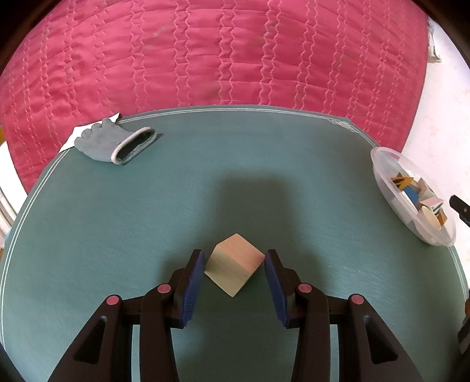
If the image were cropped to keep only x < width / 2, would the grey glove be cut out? no
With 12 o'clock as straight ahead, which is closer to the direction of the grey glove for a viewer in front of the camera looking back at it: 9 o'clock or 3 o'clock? 3 o'clock
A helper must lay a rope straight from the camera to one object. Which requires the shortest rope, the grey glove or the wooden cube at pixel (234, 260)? the wooden cube
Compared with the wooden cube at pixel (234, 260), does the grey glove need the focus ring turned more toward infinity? yes
